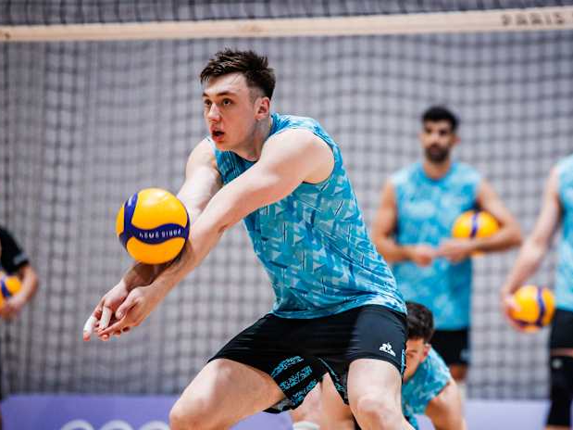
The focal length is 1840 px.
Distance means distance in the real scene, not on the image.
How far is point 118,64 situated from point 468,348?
6284 millimetres

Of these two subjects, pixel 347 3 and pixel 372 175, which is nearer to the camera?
pixel 347 3

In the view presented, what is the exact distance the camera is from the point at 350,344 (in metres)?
7.31

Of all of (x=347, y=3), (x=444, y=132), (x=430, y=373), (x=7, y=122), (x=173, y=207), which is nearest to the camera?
(x=173, y=207)

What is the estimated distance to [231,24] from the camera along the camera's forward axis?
10.4 meters

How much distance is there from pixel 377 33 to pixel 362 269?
113 inches

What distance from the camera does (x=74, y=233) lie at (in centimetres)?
1845

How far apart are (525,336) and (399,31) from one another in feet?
28.7

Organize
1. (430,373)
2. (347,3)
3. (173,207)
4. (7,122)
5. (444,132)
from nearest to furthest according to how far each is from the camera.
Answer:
1. (173,207)
2. (430,373)
3. (347,3)
4. (444,132)
5. (7,122)

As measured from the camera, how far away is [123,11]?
37.2 ft

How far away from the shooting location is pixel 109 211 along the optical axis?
18.5m

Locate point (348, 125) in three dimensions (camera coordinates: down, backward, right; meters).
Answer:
(-0.92, -18.95, 0.64)

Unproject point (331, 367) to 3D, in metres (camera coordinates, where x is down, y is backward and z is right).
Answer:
(0.62, -7.51, 0.19)

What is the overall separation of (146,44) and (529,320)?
7.12 metres

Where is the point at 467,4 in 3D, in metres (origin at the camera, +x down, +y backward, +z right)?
(-1.28, -11.15, 1.10)

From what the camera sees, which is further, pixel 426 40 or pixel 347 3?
pixel 426 40

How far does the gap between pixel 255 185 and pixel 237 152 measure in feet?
2.87

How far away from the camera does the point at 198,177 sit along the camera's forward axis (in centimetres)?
756

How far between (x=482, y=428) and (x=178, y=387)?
5.21 meters

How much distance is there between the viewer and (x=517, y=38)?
62.1 feet

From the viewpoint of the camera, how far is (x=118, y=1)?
1133cm

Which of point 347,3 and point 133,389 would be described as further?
point 133,389

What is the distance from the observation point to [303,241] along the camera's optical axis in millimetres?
7558
